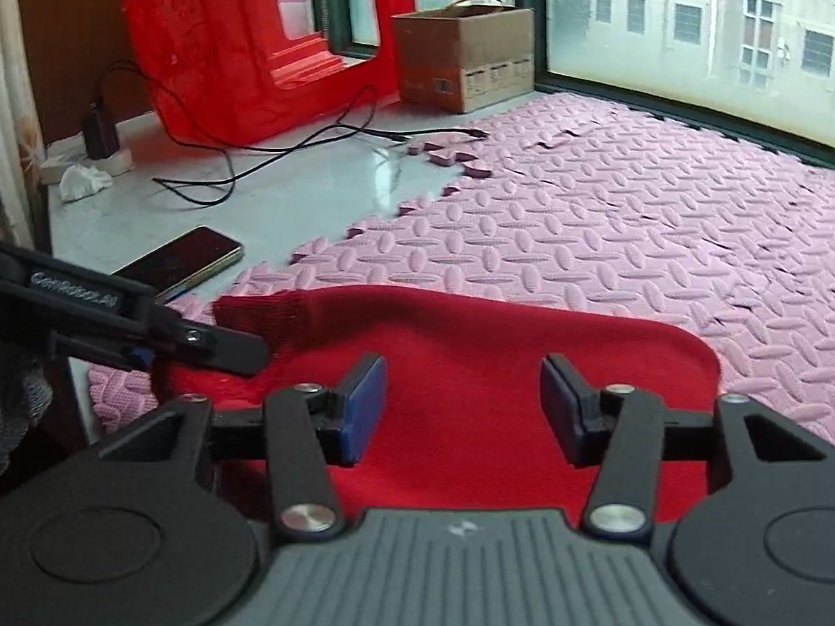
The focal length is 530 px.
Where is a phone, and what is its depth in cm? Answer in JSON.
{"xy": [201, 254], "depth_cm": 41.2}
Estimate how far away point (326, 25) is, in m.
1.210
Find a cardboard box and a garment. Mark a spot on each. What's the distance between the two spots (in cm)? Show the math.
Cardboard box: pixel (464, 56), depth ≈ 71.1 cm
Garment: pixel (464, 435), depth ≈ 19.9 cm
Offset in the image plane ≈ 33.4 cm
Depth offset = 71.1 − 19.9 = 51.2 cm
Total distance = √(offset in the image plane² + depth offset²) = √(33.4² + 51.2²) = 61.1 cm
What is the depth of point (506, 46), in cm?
76.8
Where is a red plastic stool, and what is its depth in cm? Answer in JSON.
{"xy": [205, 20], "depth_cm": 56.2}
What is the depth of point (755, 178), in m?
0.502
